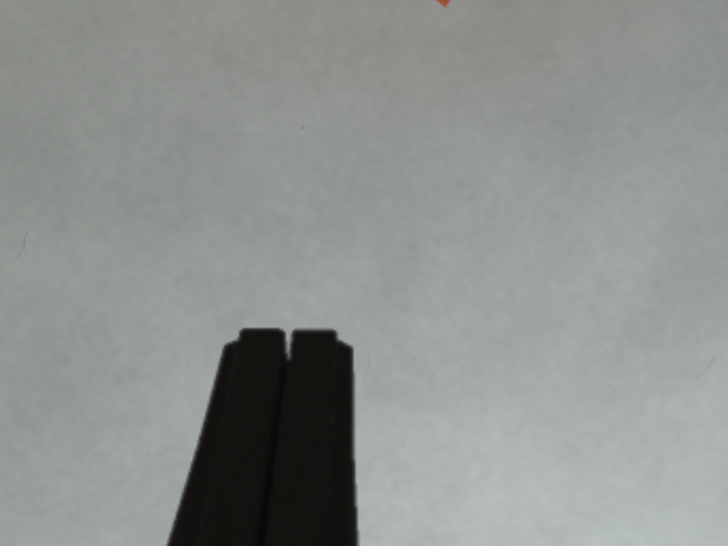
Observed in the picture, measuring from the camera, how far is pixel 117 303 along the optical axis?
0.311 metres

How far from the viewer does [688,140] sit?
0.897 feet

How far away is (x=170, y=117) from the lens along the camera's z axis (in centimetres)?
27.7

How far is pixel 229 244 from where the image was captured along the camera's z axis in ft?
0.976

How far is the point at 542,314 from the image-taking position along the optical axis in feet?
1.000

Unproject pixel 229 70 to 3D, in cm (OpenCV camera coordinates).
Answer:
(-4.7, -7.1, 26.9)

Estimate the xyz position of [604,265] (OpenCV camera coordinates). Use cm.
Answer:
(9.2, -0.3, 29.5)

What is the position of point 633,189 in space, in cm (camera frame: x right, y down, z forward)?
(9.9, -3.1, 28.2)

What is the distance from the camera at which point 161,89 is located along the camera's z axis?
27.3cm

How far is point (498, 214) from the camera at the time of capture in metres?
0.288

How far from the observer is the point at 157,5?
0.261m

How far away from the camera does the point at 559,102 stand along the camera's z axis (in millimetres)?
269
